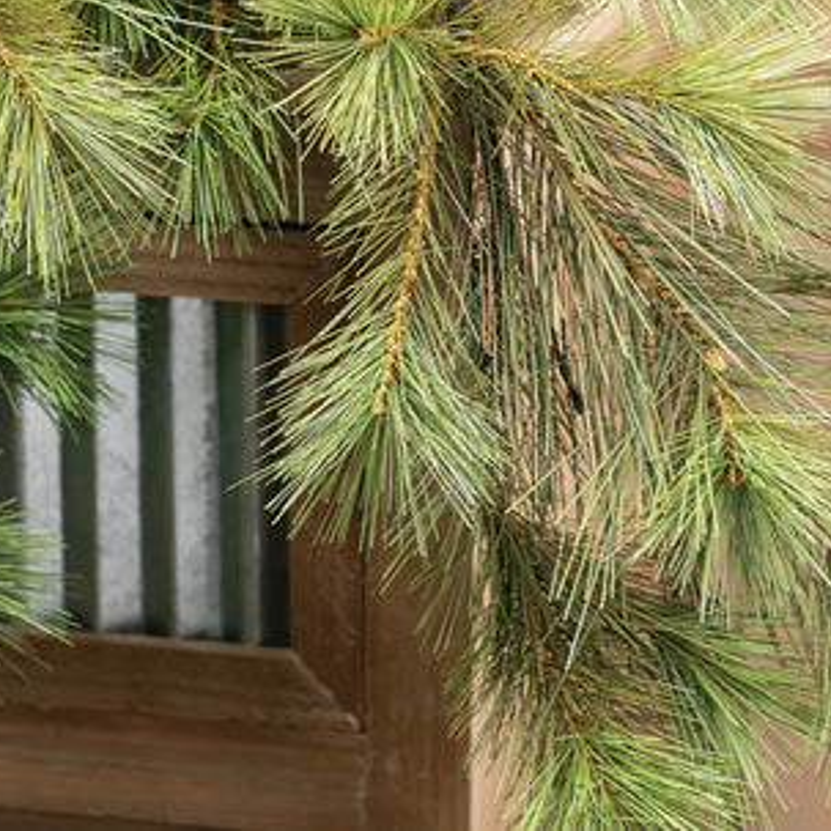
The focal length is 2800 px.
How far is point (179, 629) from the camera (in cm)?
92.4
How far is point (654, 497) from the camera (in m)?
0.743
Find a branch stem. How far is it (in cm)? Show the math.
Location: (407, 275)
Endpoints: (382, 418), (431, 130)
Size in pixels = sqrt((431 - 382)^2 + (418 - 130)^2) = 292 px
Real size ≈ 8.0 cm
Depth = focal length * real size / size in pixels = 2800 * 8.0 / 292 = 76.7 cm
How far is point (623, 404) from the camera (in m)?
0.773
